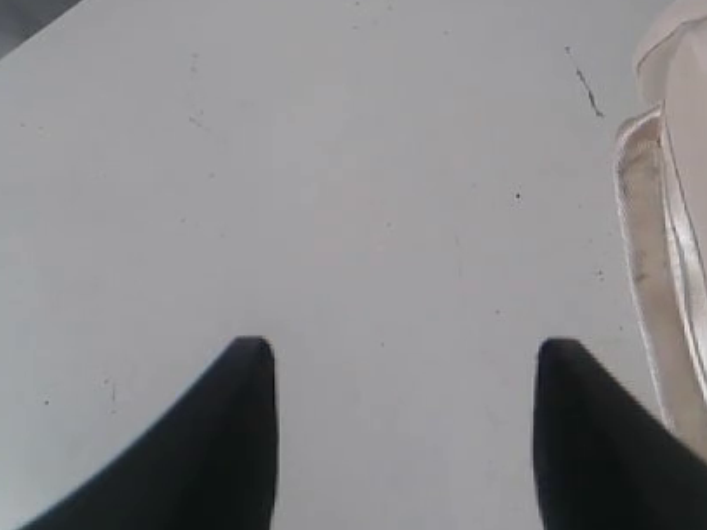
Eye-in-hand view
**distance from camera to point (x=617, y=56) in cm?**
Along the camera's viewing axis, point (x=617, y=56) is 38.0 centimetres out.

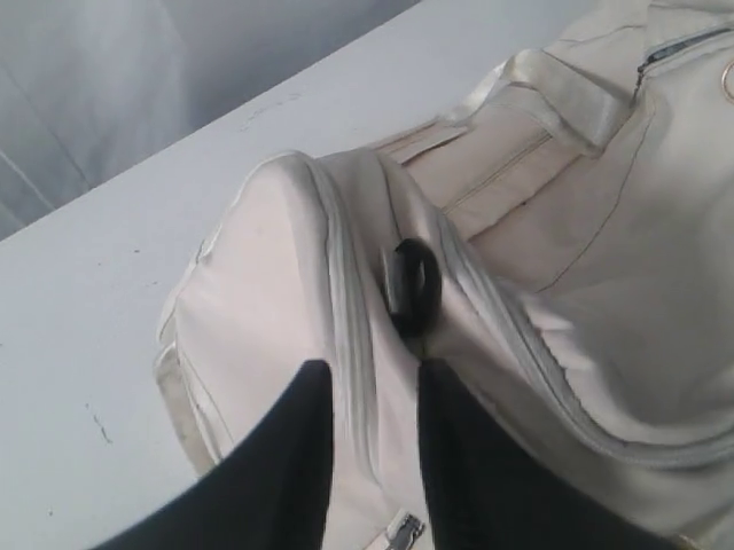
**distance from camera to point (x=148, y=505) in cm?**
Along the camera's viewing axis, point (x=148, y=505) is 36.6 centimetres out.

